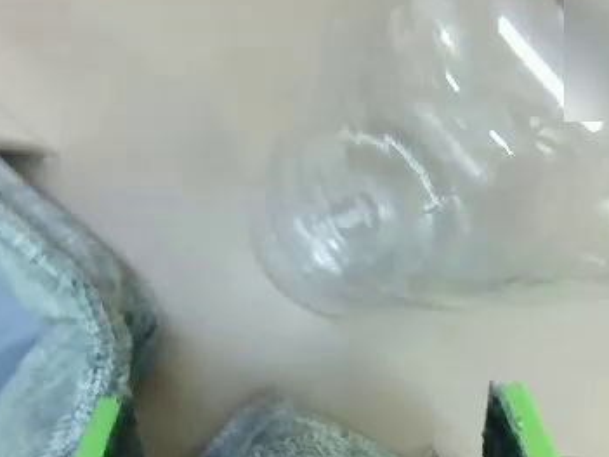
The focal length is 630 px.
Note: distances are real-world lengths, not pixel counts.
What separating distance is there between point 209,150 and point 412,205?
89mm

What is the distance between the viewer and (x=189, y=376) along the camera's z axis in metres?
0.245

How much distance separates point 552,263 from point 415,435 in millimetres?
99

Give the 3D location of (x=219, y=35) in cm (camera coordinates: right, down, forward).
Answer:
(-3.7, -8.4, 26.7)

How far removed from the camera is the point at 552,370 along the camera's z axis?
10.64 inches

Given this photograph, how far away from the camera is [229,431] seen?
234 millimetres

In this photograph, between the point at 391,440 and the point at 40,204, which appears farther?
the point at 391,440

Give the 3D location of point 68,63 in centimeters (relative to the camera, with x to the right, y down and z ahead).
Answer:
(-10.2, -7.1, 25.5)

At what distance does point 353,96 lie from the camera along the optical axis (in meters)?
0.273

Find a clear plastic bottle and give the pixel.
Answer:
(519, 145)

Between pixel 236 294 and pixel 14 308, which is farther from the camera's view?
pixel 236 294

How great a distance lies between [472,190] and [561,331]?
3.08 inches

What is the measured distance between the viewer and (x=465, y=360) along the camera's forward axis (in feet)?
0.867

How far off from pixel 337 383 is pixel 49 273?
0.463ft

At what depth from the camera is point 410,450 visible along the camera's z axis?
25.5cm

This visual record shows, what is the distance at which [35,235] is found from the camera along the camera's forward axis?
150mm

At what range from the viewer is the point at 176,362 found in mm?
245

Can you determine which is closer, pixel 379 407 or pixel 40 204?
pixel 40 204
